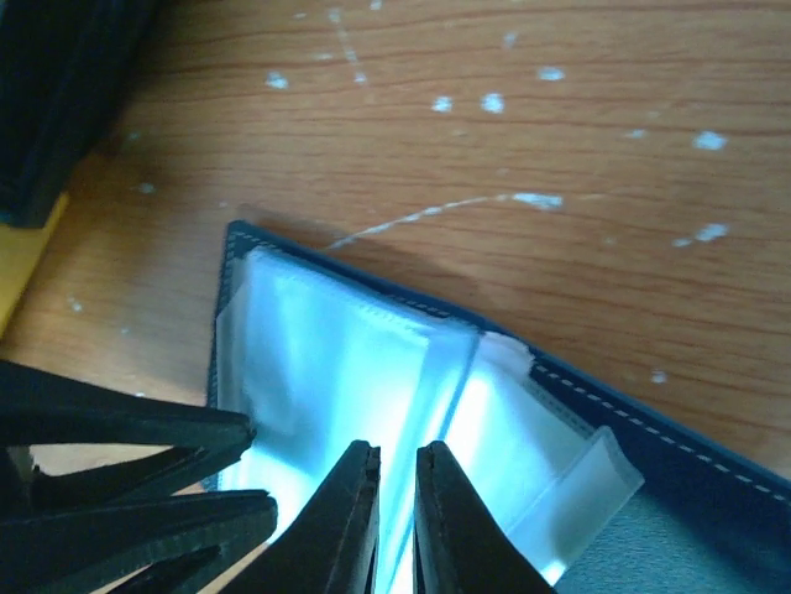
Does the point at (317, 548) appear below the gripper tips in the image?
Yes
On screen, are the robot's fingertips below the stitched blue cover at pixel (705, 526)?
No
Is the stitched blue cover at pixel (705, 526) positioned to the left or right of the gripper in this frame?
Right
